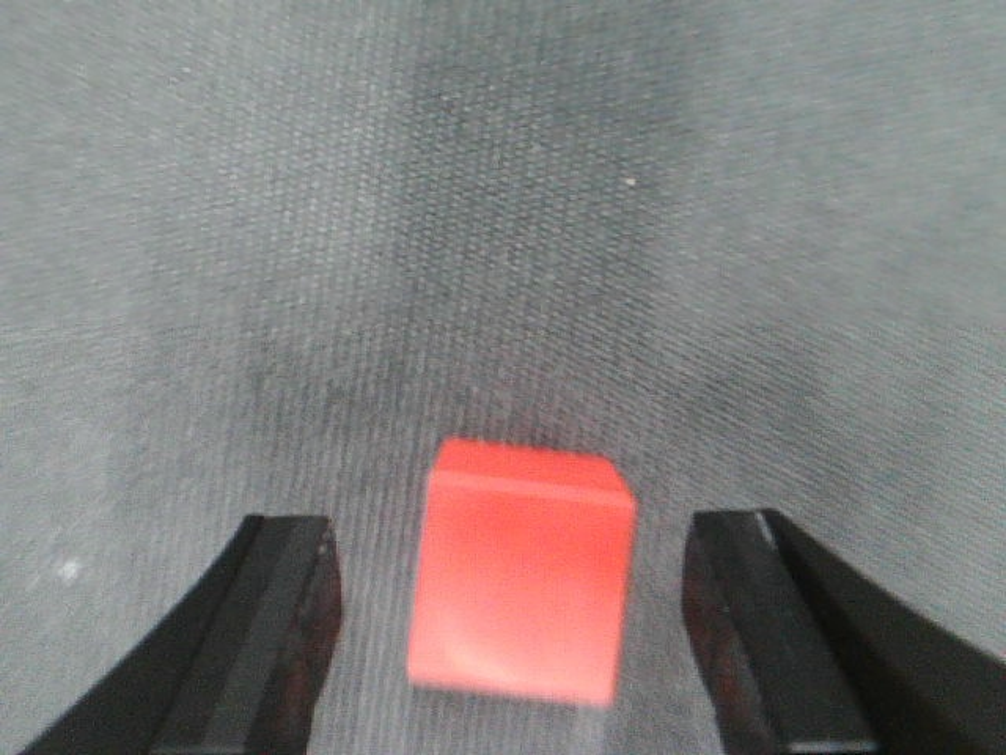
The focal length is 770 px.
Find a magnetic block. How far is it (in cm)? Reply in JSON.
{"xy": [525, 549], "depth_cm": 12.6}
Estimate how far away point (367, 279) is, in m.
0.160
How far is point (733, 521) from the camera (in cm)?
10.5
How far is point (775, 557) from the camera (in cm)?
9.7
